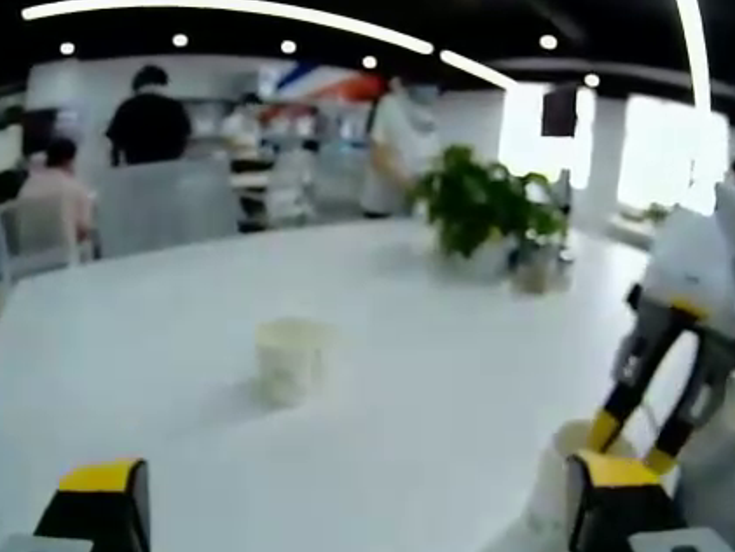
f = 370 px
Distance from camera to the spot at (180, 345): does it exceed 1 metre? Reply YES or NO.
NO.
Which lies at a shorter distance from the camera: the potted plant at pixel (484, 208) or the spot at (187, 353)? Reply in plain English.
It's the spot at (187, 353).
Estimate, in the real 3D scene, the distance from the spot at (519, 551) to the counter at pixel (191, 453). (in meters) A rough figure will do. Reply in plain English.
Approximately 0.32 metres.
